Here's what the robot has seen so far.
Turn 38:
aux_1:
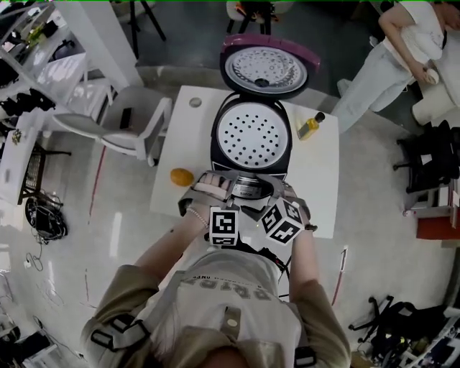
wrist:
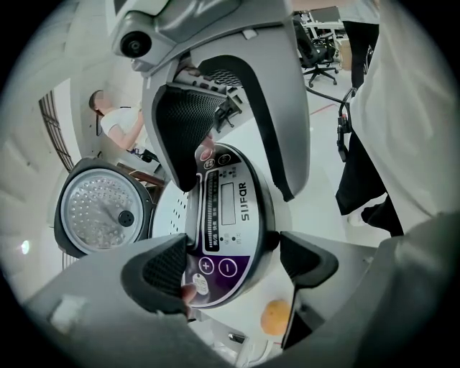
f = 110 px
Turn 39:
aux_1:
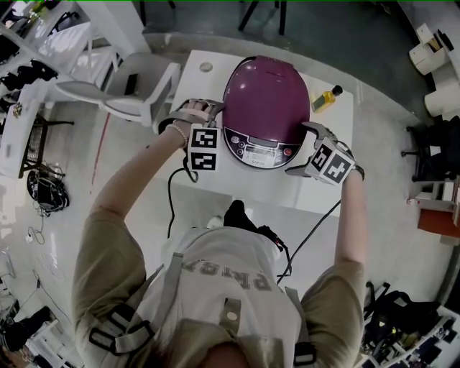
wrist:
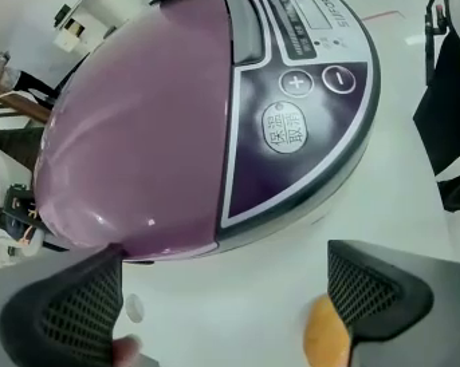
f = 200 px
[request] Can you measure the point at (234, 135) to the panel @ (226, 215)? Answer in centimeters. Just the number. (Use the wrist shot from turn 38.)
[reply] 48.3
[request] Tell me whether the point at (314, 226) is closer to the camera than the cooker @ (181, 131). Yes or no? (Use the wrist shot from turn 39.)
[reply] No
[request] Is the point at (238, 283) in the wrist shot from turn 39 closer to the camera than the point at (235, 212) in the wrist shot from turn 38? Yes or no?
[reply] No
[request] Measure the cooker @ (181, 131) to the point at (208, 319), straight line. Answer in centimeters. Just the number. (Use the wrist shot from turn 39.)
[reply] 31.3
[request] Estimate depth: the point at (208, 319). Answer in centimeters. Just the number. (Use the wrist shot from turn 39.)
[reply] 29.4
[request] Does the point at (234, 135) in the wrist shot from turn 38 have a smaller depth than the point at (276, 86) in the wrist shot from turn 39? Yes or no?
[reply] No
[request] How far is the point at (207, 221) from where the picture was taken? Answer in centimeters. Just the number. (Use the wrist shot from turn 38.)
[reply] 8.7
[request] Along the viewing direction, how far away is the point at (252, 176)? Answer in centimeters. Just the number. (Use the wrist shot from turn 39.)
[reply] 7.9
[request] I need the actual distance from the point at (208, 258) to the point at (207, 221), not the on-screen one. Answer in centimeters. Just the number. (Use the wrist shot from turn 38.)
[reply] 3.0
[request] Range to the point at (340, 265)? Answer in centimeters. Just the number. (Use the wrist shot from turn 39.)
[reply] 7.6
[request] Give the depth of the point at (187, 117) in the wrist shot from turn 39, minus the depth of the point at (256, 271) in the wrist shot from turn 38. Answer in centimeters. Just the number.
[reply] 2.7
